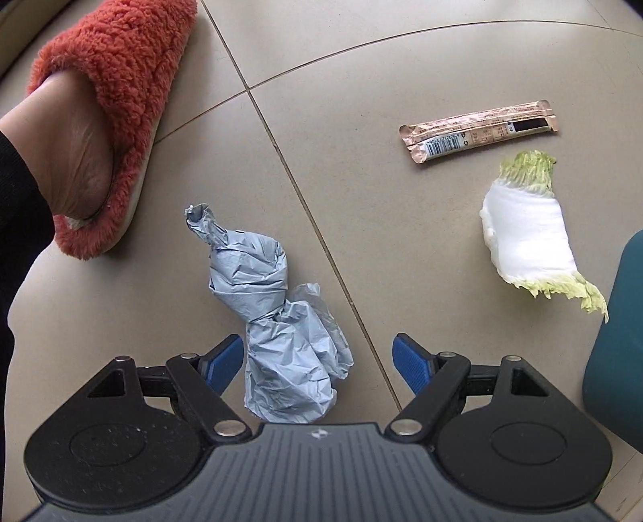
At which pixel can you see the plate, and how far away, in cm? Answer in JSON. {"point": null, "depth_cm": null}
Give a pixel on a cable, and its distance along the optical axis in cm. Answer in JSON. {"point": null, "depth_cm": null}
Length of the straight line joining the spot at (x=132, y=350) and the spot at (x=380, y=137) (cm)? Answer in JSON. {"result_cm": 27.5}
Locate a beige tiled floor and estimate the distance from the camera (cm). Answer in JSON. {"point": [401, 60], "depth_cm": 19.4}
Point to a fluffy red slipper. Answer in JSON. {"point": [120, 88]}
Which one's nearer, the spot at (x=167, y=486) or the spot at (x=151, y=255)? Answer in JSON. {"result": "spot at (x=167, y=486)"}
